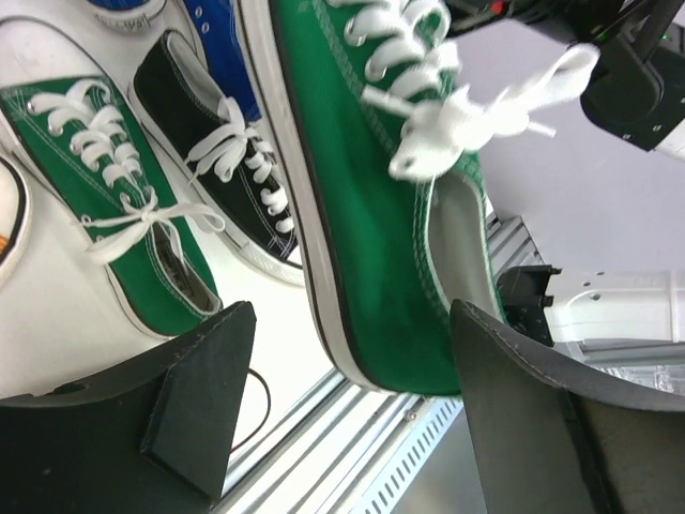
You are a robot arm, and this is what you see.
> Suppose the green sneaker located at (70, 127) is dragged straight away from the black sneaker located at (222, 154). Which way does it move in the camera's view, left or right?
left
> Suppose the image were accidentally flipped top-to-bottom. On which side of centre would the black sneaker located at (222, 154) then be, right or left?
left
